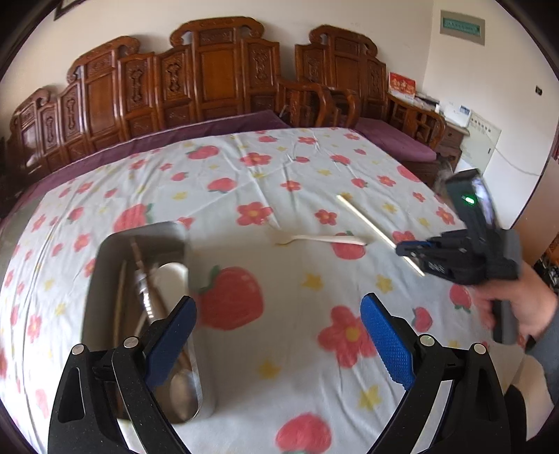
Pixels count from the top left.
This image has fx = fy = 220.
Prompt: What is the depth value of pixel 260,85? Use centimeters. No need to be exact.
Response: 97 centimeters

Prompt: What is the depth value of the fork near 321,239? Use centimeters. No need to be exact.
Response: 29 centimeters

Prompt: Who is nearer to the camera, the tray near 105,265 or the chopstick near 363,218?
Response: the tray

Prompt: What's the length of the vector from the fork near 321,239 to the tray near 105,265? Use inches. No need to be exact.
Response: 11 inches

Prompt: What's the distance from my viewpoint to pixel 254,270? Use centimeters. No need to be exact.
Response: 25 centimeters

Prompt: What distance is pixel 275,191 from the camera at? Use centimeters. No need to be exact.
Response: 36 centimeters

